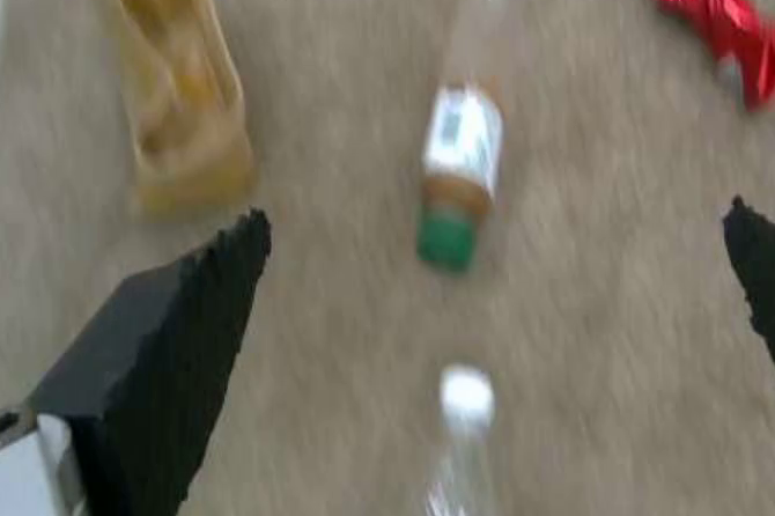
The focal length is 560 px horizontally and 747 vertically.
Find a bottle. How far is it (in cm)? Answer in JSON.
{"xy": [466, 118], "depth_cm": 39.9}
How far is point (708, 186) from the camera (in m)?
0.432
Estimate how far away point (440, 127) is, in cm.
40.1
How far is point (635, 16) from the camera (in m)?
0.485
